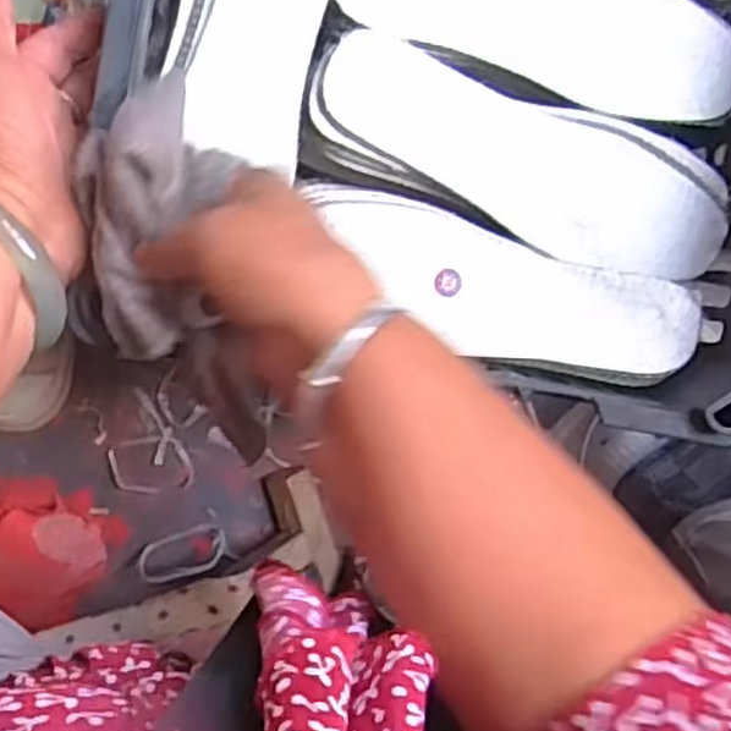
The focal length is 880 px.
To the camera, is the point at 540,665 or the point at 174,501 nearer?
the point at 540,665

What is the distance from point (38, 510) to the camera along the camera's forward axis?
0.671 metres

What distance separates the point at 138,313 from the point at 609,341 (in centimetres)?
25.4

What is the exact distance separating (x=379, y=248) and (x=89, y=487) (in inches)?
14.06

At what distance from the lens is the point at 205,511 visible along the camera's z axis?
698mm

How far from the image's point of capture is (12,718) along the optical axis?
246 mm

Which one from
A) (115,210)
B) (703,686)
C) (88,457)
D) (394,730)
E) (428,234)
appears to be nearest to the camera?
(394,730)

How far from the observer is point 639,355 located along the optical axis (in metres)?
0.480

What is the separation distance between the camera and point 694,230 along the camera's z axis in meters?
0.488

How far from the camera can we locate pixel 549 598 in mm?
266

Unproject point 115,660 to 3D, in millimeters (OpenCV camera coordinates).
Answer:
(-89, 106, 314)

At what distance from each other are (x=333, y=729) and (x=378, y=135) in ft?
1.064

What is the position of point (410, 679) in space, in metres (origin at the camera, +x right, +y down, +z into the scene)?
(0.012, 0.087, 0.244)

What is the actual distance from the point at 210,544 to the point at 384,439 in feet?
1.465

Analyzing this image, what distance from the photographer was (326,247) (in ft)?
1.044

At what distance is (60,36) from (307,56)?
4.69 inches

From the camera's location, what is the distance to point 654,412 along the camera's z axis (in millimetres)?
447

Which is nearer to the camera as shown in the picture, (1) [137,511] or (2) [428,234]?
(2) [428,234]

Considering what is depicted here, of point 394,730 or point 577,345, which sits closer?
point 394,730

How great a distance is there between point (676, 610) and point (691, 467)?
33.8cm

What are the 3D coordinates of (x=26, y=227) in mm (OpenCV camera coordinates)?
(-133, -54, 345)

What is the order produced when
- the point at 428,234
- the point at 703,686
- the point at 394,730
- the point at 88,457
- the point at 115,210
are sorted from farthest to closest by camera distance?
the point at 88,457, the point at 428,234, the point at 115,210, the point at 703,686, the point at 394,730

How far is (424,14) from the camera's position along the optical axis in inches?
18.26
